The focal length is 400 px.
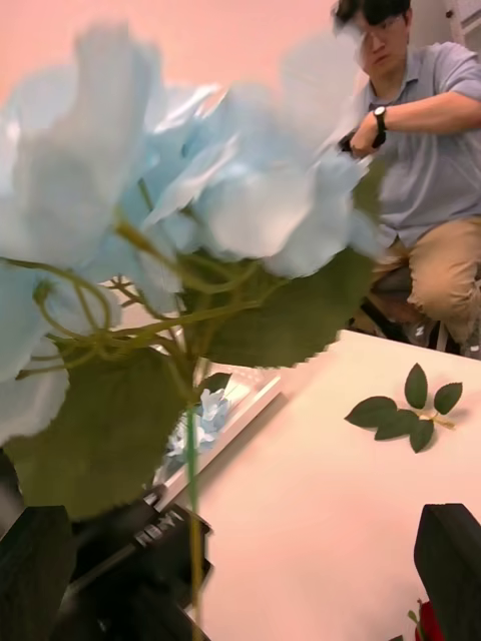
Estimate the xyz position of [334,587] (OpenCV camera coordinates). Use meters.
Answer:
(0.096, 0.259, 0.380)

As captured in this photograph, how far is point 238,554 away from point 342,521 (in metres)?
0.130

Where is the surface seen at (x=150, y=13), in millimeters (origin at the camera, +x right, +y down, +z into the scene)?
(-248, -907, 1143)

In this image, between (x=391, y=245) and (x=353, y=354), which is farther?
(x=391, y=245)

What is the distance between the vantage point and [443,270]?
116.9 centimetres

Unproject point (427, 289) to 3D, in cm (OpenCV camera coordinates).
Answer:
(59.1, -9.8, 120.6)

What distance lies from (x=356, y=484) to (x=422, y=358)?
0.225 m

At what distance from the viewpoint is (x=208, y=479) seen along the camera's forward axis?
0.593 metres

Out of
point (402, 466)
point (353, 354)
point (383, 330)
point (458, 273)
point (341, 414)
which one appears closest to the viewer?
point (402, 466)

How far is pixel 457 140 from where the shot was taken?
3.363ft

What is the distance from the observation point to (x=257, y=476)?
0.550 metres

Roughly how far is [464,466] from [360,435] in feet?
0.431

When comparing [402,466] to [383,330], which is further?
[383,330]

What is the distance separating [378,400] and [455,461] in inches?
5.05

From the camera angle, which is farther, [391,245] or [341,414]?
[391,245]

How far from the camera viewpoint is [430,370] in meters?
0.552

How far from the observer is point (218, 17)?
48.29 inches

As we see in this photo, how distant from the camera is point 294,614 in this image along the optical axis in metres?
0.378

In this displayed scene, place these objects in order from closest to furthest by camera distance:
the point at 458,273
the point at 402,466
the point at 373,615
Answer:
the point at 373,615
the point at 402,466
the point at 458,273

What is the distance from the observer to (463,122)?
0.937 meters

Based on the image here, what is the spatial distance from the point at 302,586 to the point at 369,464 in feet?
0.513

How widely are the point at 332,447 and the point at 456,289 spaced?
0.844m

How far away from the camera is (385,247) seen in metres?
1.464
